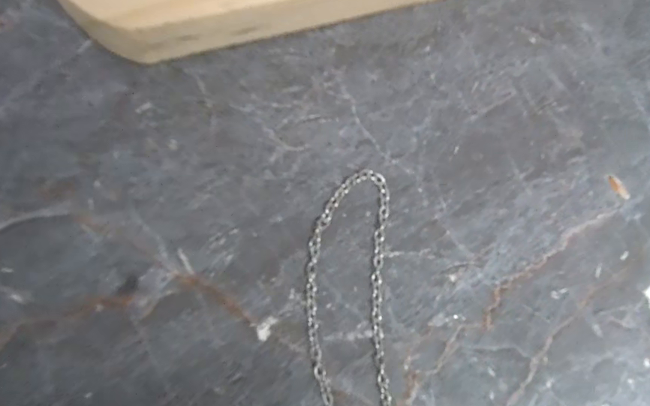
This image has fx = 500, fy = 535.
In the real scene, the spot at pixel column 385, row 66 and the spot at pixel column 536, row 149 are separated by thirty-eight millimetres, point to point.
The picture puts the spot at pixel column 3, row 257 at a depth of ninety-five millimetres.
The distance from the camera to the spot at pixel column 294, row 240 is one hundred two millimetres.
The direct distance between the spot at pixel column 3, row 257 and the spot at pixel column 608, row 37 works out to one hundred thirty-seven millimetres.
The scene depth at the spot at pixel column 596, row 248 is one hundred ten millimetres.
The spot at pixel column 608, row 37 has a depth from the camera of one hundred twenty millimetres.
The range from the camera to the spot at pixel column 94, row 278 is ninety-six millimetres.
The scene depth at the spot at pixel column 536, row 149 is one hundred twelve millimetres.
